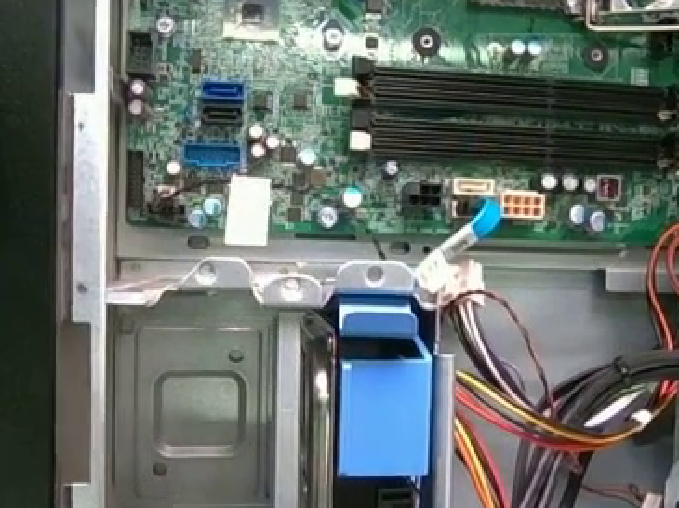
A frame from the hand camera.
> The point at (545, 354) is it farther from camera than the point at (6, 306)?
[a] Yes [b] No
a
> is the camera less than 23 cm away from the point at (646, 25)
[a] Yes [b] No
b
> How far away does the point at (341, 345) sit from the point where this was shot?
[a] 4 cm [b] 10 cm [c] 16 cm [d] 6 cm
c
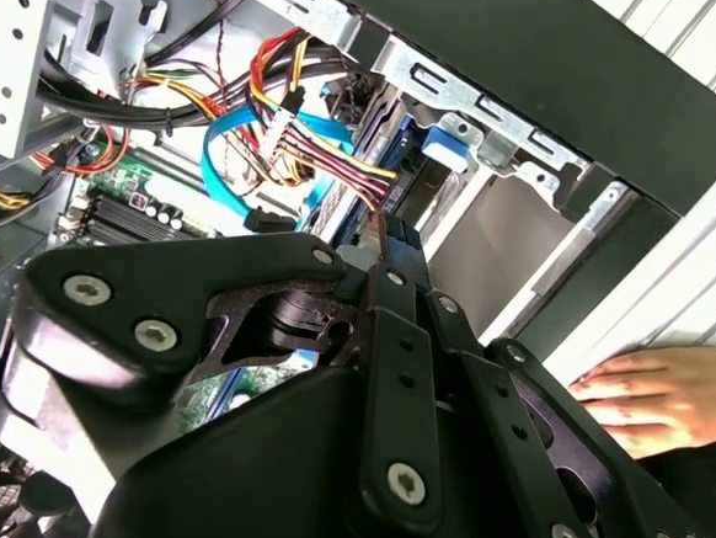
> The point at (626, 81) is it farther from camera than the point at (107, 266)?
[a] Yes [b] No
a
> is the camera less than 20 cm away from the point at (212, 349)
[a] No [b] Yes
b
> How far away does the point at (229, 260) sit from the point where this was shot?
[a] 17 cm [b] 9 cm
b
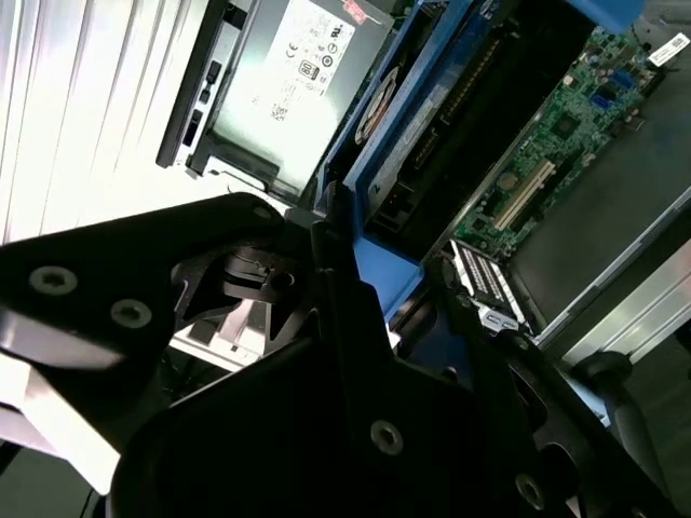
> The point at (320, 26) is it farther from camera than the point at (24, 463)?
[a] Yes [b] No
b
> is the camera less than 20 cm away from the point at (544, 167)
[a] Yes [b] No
b
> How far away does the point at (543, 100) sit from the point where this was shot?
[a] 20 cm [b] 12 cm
b
